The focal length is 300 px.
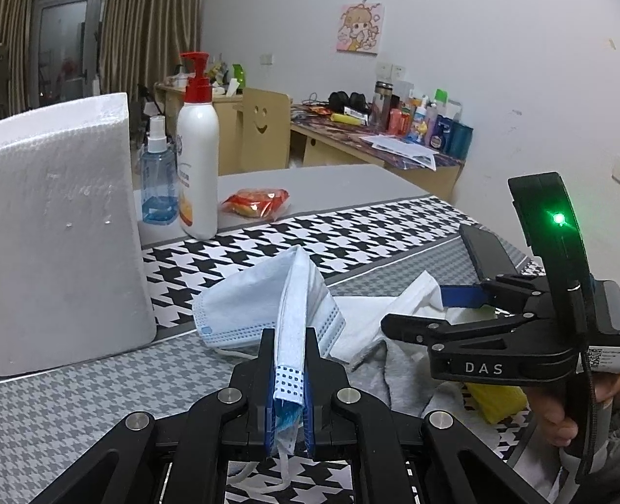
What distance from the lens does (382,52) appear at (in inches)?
48.25

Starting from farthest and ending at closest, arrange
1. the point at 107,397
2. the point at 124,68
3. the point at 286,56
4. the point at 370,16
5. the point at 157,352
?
the point at 124,68 → the point at 286,56 → the point at 370,16 → the point at 157,352 → the point at 107,397

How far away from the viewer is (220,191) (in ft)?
1.384

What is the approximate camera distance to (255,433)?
2.65 inches

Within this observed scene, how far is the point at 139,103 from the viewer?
247.0 cm

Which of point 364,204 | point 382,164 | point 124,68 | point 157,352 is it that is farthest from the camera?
point 124,68

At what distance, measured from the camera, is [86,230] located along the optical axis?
123mm

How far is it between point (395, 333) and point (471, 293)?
7.8cm

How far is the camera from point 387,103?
114.5 cm

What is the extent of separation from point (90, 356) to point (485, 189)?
50.87 inches

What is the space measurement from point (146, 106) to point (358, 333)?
10.338ft

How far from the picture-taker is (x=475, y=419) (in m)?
0.165

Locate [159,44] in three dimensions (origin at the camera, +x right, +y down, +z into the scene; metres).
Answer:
(-1.671, -2.425, 2.536)

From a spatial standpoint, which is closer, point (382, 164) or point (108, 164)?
point (108, 164)

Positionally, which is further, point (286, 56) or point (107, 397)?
point (286, 56)

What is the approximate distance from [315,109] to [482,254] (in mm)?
1128

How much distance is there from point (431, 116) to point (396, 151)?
40.9 centimetres

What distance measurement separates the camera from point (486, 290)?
209mm

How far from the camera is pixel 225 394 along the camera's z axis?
3.05 inches

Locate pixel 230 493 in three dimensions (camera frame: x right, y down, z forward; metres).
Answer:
(-0.041, 0.134, 0.122)

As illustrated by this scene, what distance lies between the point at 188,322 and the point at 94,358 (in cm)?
8.3

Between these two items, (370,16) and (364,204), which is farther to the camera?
(370,16)

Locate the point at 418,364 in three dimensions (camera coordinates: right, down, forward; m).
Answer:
(0.081, 0.082, 0.201)
